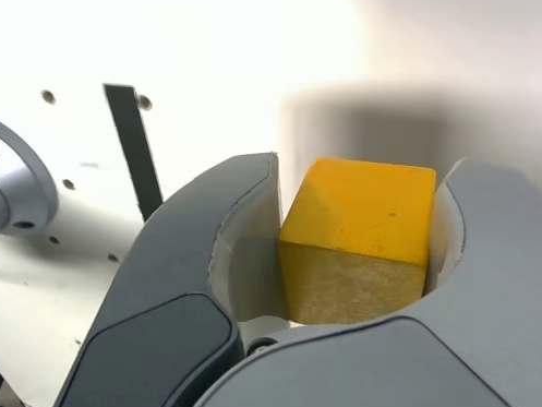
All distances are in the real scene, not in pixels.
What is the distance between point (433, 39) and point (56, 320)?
0.42m

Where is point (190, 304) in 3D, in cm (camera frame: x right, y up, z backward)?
(-1.4, -1.7, -7.4)

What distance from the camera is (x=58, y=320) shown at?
424 millimetres

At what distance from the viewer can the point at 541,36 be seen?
0.557 ft

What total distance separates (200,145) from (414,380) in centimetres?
21.0

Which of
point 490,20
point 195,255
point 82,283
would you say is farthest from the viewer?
point 82,283

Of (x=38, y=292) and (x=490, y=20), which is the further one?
(x=38, y=292)

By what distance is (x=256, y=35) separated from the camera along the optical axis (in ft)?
0.66

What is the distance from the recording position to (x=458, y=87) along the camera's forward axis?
191 mm

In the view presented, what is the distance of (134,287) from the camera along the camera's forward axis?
0.08 m

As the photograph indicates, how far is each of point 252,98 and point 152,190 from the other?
0.10 metres

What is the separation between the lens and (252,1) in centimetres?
19.1

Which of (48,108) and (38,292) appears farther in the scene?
(38,292)

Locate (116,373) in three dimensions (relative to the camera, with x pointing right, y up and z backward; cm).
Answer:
(-2.3, -2.6, -6.5)

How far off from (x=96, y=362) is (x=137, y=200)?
23.2 centimetres

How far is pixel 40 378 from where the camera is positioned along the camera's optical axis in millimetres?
533

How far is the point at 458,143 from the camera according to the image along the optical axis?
20.7 centimetres

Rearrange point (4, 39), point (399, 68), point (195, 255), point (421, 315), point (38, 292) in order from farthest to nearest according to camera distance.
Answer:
point (38, 292)
point (4, 39)
point (399, 68)
point (195, 255)
point (421, 315)

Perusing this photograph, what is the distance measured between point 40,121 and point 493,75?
258 millimetres

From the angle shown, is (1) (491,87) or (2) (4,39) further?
(2) (4,39)

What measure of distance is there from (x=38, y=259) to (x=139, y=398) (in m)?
0.35

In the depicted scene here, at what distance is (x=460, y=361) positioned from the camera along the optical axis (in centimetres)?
5.5

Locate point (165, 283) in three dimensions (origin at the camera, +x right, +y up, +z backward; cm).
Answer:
(-1.9, -1.5, -7.9)
